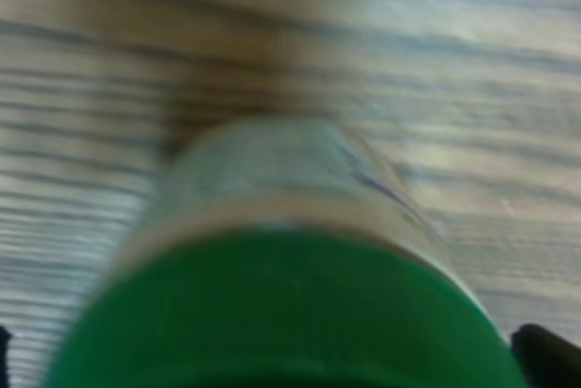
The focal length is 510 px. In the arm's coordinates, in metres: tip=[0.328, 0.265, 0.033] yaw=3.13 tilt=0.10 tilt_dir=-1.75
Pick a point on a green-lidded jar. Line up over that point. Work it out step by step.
Green-lidded jar: pixel (285, 326)
Spot straight below the gripper: (266, 249)
Offset right in the image ≈ 0.001 m
Offset up in the image ≈ 0.032 m, after correcting for the viewing angle (in raw pixels, the point is below the landing spot)
Image right, in the arm's axes = (cos(yaw), sin(yaw)) = (cos(3.13), sin(3.13)) = (-1.000, 0.012)
Image up, in the arm's axes = (-sin(yaw), cos(yaw)) = (-0.012, -1.000)
Move = offset right * image right + offset up * image up = 0.001 * (-1.000, 0.012) + 0.032 * (-0.012, -1.000) = (-0.001, -0.032) m
New position = tip + move = (0.328, 0.265) + (-0.001, -0.032) = (0.327, 0.233) m
Length of the move = sqrt((-0.001)^2 + (-0.032)^2) = 0.032 m
Already lined up (within 0.02 m)? 0.032 >= 0.02, so no
